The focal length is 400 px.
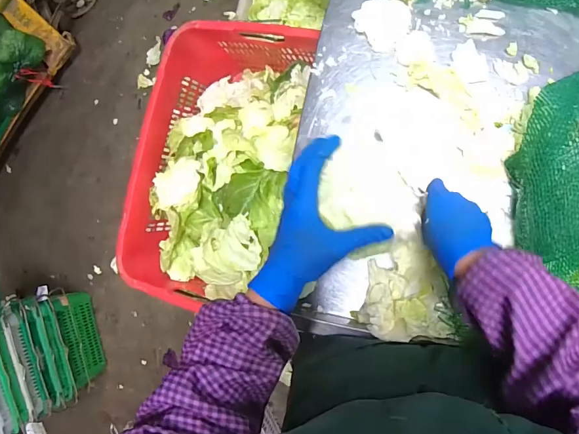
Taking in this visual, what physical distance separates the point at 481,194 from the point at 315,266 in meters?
0.243

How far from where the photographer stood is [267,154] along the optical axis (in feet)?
2.541

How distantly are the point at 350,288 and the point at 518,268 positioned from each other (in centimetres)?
26.6

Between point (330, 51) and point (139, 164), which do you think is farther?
point (139, 164)

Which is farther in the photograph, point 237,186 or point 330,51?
point 237,186

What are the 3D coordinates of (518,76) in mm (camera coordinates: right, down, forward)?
(296, -205, 460)

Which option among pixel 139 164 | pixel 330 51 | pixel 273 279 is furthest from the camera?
pixel 139 164

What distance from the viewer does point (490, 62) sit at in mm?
471

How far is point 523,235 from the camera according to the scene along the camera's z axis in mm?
430

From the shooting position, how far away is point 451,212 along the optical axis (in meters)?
0.401

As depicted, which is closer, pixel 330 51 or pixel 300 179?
pixel 300 179

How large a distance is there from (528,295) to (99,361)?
1.787m

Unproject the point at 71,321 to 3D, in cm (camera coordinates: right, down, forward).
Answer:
(-91.9, 38.1, 144.9)

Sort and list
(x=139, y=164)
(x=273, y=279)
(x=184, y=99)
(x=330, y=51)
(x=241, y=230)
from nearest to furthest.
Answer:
(x=273, y=279)
(x=330, y=51)
(x=241, y=230)
(x=139, y=164)
(x=184, y=99)

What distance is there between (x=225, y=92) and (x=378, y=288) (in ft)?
2.208

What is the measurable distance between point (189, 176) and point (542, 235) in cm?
67.8

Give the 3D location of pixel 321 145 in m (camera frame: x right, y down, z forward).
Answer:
(0.032, -0.077, 0.429)

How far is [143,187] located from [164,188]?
0.048m

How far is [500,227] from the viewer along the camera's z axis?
0.460m

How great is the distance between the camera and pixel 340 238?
0.392 m

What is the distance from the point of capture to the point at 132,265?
87.9 centimetres

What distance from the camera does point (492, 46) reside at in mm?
470

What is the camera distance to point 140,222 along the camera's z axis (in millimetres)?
880
